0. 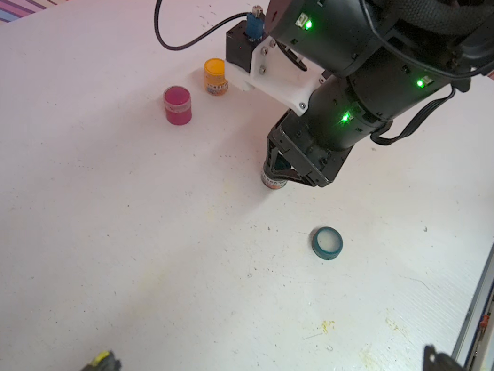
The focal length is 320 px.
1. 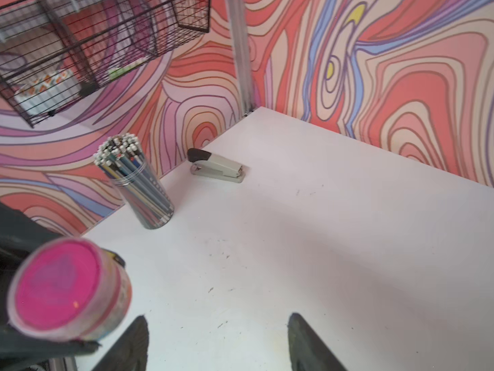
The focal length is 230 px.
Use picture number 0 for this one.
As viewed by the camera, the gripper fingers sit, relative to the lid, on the left.
